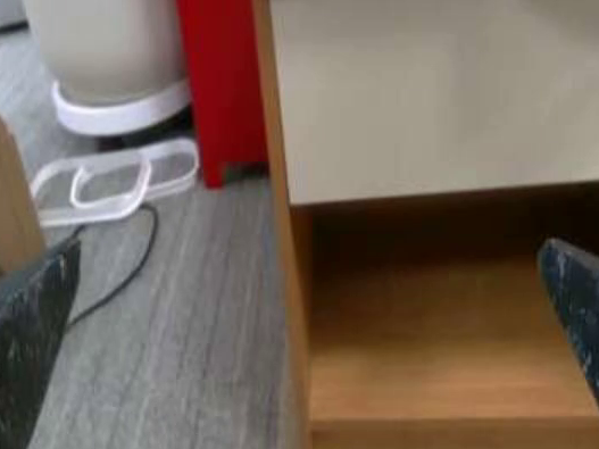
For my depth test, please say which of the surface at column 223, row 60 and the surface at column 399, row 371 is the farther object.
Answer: the surface at column 223, row 60
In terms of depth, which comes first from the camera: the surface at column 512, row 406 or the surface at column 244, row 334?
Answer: the surface at column 512, row 406
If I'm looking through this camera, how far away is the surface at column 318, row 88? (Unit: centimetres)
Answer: 41.5 cm
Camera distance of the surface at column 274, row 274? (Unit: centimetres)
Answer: 85.8 cm
